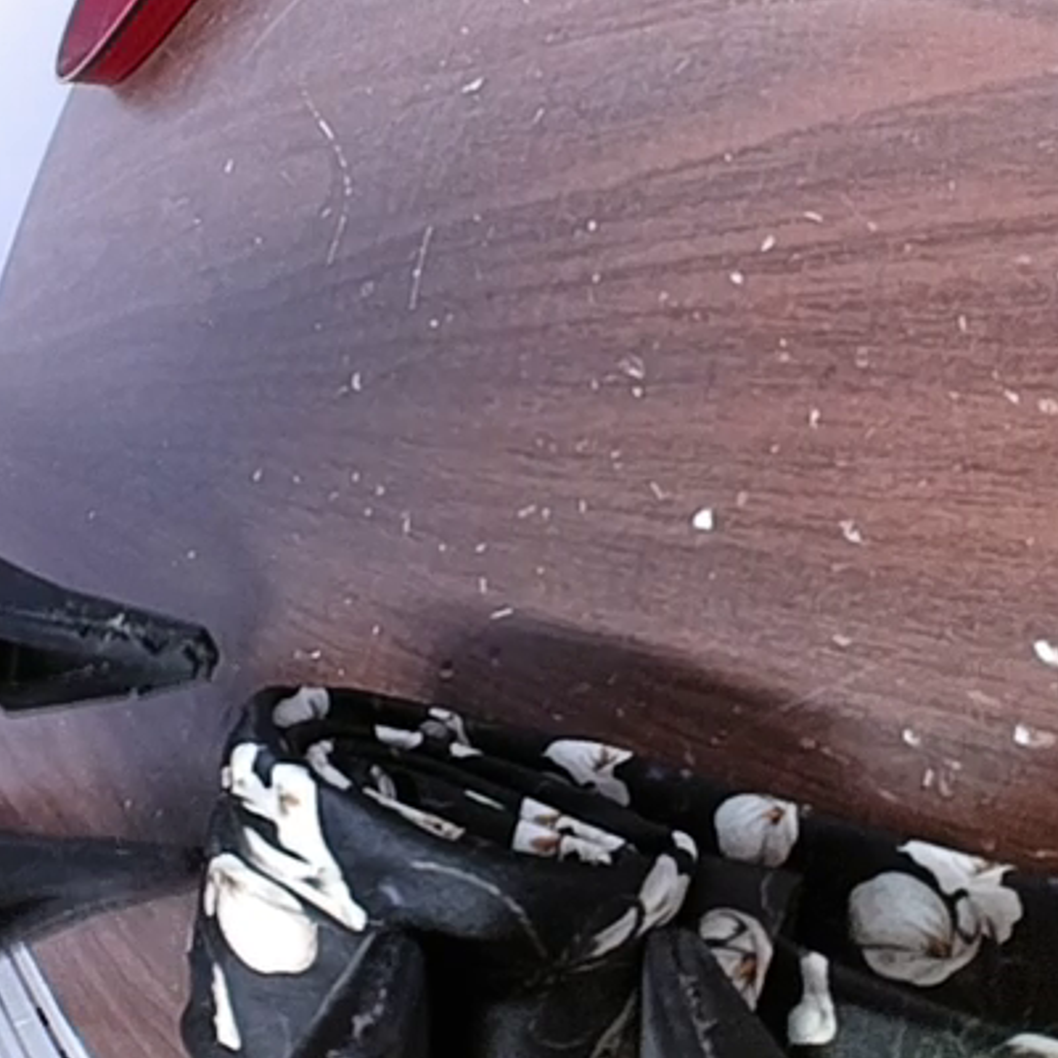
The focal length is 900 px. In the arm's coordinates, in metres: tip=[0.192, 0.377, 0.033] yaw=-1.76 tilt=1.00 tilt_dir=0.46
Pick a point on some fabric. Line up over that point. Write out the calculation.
Fabric: at (464, 919)
Where the gripper would land: (534, 975)
Error right in the image ≈ -0.001 m
Error up in the image ≈ 0.008 m
Image right, in the arm's axes = (cos(yaw), sin(yaw)) = (cos(-1.76), sin(-1.76)) = (-0.188, -0.982)
Image up, in the arm's axes = (-sin(yaw), cos(yaw)) = (0.982, -0.188)
Move = error right * image right + error up * image up = -0.001 * (-0.188, -0.982) + 0.008 * (0.982, -0.188) = (0.008, -0.001) m
Target = tip + move = (0.192, 0.377) + (0.008, -0.001) = (0.200, 0.376) m
Length of the move = sqrt(0.008^2 + (-0.001)^2) = 0.008 m
Lined up to begin with (within 0.02 m)? 0.008 < 0.02, so yes
